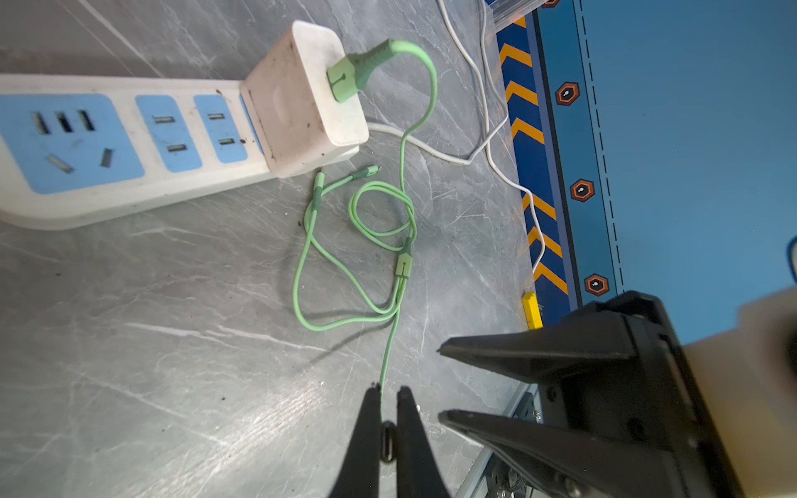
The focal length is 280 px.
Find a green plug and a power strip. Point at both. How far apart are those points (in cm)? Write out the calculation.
Green plug: at (347, 75), depth: about 13.0 cm
Power strip: at (112, 147), depth: about 11.7 cm
Gap in the image plane: about 10.3 cm
Depth gap = 13.0 - 11.7 = 1.3 cm
Straight-line distance = sqrt(gap in the image plane^2 + depth gap^2) = sqrt(10.3^2 + 1.3^2) = 10.4 cm
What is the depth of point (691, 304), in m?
0.536
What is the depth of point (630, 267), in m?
0.583
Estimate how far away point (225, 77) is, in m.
0.182
